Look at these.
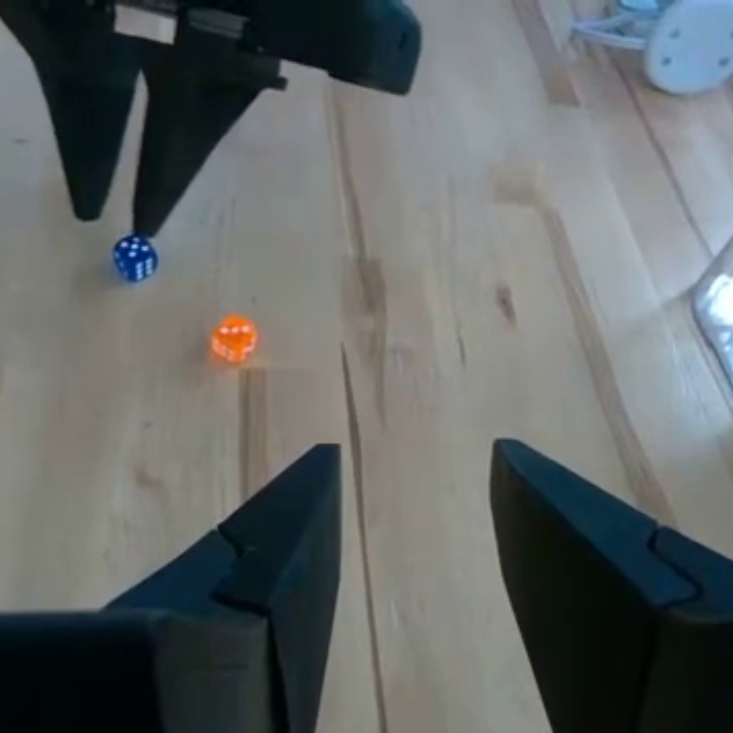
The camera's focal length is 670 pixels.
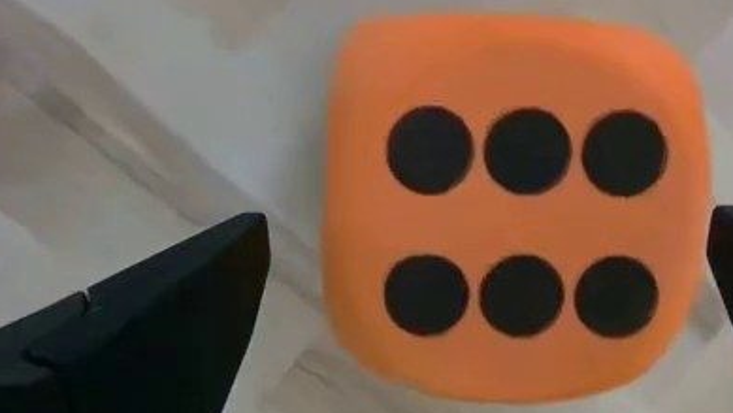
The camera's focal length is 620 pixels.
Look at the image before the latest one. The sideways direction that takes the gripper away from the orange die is right.
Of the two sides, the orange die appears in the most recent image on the right.
